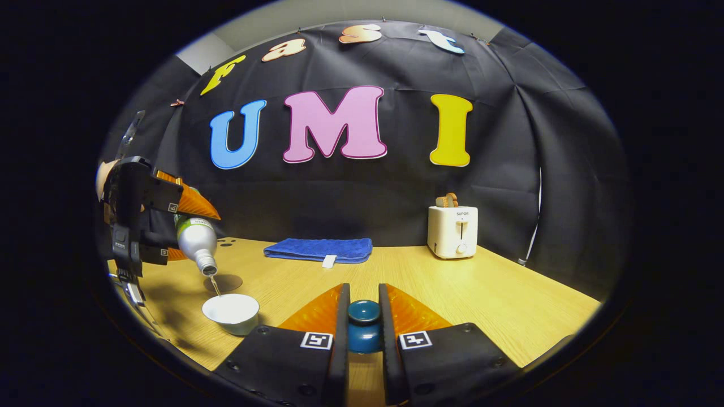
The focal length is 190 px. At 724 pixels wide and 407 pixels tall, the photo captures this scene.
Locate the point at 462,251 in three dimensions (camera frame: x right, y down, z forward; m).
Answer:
(0.287, 0.140, 0.452)

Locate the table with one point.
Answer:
[509, 305]

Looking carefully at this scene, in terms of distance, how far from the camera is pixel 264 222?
70.7 centimetres

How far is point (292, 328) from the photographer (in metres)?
0.069

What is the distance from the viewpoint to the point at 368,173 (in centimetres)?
63.1

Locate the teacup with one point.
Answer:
(231,312)

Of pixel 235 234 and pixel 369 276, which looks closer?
pixel 369 276

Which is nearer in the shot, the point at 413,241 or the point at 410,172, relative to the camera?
the point at 410,172

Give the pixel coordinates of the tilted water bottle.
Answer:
(197, 242)

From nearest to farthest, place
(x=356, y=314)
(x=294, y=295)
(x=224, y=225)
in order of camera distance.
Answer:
1. (x=356, y=314)
2. (x=294, y=295)
3. (x=224, y=225)

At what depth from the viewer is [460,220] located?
454 millimetres

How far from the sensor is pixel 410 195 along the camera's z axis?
25.34 inches

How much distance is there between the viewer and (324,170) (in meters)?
0.636

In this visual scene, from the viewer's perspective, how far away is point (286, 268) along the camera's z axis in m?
0.457

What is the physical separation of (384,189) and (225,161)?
0.713m

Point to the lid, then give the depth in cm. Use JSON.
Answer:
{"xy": [363, 325], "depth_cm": 9.1}

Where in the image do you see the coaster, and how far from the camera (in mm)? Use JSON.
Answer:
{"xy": [222, 282], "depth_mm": 300}

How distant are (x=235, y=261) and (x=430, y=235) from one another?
0.681 metres

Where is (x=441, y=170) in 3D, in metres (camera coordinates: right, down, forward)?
(0.286, -0.158, 0.604)

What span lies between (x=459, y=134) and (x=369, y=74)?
43.5 centimetres

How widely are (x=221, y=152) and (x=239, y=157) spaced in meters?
0.130

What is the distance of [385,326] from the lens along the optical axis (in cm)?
7.7
